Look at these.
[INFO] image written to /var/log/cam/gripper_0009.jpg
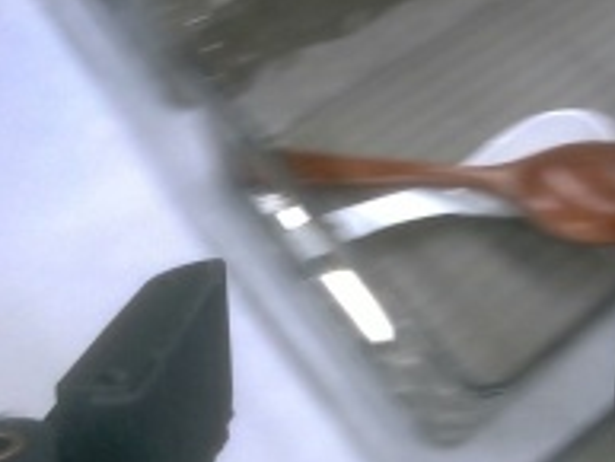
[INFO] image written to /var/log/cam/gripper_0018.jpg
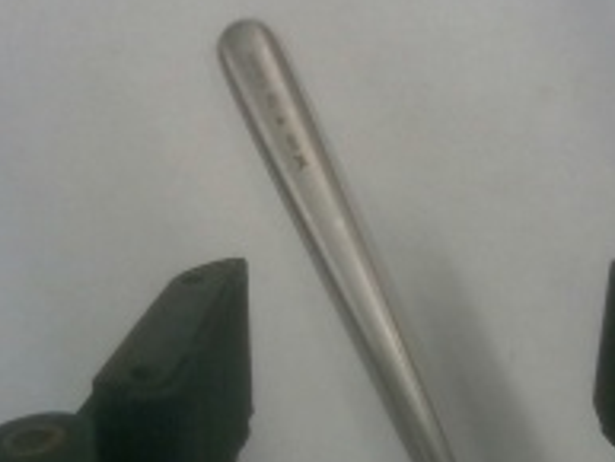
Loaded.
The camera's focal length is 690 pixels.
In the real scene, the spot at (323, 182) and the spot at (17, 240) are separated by 0.07m, point to point.
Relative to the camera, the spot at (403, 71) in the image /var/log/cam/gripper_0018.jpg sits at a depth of 0.16m.
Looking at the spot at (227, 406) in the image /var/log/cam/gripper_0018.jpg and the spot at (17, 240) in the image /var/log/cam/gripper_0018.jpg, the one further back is the spot at (17, 240) in the image /var/log/cam/gripper_0018.jpg.
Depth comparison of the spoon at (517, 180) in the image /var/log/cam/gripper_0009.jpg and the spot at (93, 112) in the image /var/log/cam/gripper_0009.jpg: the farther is the spot at (93, 112) in the image /var/log/cam/gripper_0009.jpg.
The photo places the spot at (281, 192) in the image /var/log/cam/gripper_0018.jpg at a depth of 0.15m.
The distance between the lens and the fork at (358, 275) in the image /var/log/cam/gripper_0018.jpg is 0.15m.
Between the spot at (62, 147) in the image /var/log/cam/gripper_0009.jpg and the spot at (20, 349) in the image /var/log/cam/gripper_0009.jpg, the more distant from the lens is the spot at (62, 147) in the image /var/log/cam/gripper_0009.jpg.
